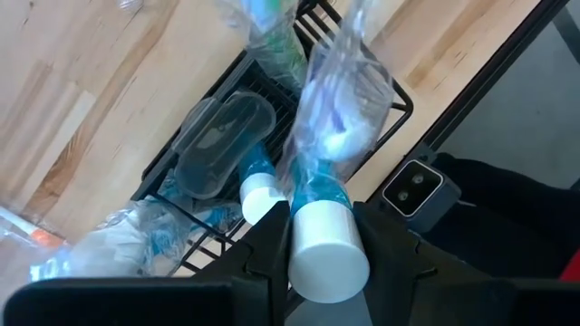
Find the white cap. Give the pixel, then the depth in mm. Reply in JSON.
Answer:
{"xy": [328, 254], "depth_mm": 78}

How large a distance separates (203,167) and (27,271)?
209 millimetres

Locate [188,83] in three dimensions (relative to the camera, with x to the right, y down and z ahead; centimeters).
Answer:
(-7.6, -6.0, 21.3)

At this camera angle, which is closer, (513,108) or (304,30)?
(304,30)

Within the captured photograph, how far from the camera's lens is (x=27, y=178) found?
0.212m

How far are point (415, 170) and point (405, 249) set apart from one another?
197mm

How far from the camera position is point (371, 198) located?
10.96 inches

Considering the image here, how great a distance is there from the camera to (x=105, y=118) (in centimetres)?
20.9

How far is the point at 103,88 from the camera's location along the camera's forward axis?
203 mm

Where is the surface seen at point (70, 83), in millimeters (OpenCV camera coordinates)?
(-151, -56, 198)

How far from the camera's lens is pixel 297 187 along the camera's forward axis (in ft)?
0.346

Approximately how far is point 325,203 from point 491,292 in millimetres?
56

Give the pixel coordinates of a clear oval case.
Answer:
(222, 144)

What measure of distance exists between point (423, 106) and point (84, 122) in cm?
27.0

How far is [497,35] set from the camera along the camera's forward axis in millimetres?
251

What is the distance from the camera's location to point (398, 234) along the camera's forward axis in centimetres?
7.6

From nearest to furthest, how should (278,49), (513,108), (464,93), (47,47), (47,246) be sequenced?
(278,49) → (47,47) → (47,246) → (464,93) → (513,108)

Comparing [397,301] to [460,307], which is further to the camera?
[397,301]

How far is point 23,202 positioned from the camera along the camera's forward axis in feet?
0.710
